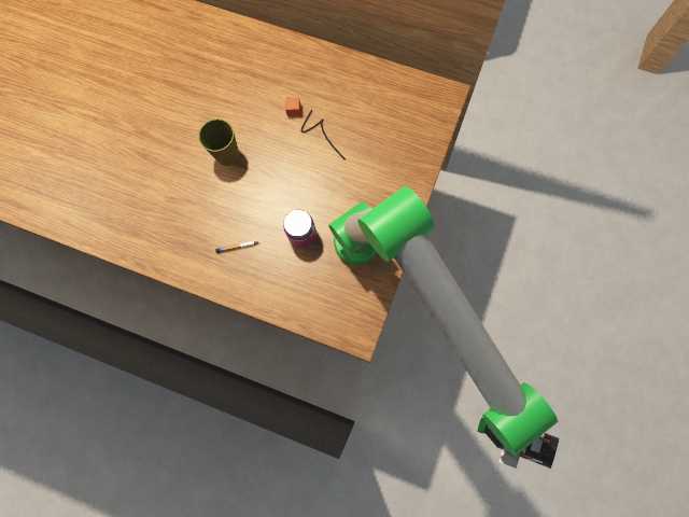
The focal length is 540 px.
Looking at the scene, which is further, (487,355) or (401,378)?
(401,378)

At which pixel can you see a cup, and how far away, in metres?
(219,139), 1.370 metres

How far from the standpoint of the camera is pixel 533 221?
6.863 feet

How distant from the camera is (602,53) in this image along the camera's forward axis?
2256mm

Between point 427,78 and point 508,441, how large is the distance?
3.115ft

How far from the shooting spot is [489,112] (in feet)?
7.25

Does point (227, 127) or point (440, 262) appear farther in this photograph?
point (227, 127)

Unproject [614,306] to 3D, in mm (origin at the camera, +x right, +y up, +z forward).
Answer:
(996, -177, 2000)

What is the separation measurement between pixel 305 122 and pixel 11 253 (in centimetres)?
146.3

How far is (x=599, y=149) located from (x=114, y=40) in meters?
1.78

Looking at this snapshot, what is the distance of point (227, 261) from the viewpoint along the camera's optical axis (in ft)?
4.36

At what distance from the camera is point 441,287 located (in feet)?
2.78

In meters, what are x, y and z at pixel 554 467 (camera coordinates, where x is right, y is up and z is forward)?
(0.728, -0.724, 1.874)

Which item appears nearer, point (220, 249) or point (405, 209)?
point (405, 209)

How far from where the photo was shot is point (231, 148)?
1307 mm

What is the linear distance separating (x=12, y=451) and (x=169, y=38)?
156.3cm

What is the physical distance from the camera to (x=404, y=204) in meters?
0.82

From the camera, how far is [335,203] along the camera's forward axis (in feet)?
4.44

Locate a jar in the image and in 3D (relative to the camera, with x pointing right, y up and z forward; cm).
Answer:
(299,228), at (-10.2, 6.8, 124.2)
